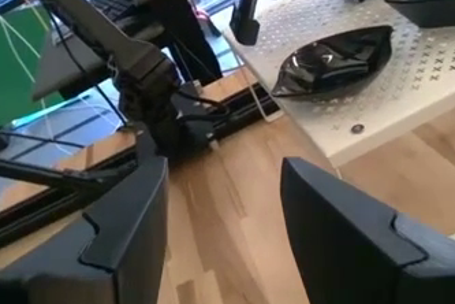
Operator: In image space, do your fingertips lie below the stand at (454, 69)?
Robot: yes
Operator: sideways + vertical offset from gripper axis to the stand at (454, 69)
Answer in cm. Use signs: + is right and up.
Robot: (18.4, -3.8)
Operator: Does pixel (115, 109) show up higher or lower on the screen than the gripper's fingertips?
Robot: higher
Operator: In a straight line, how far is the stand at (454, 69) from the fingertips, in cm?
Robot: 28.4
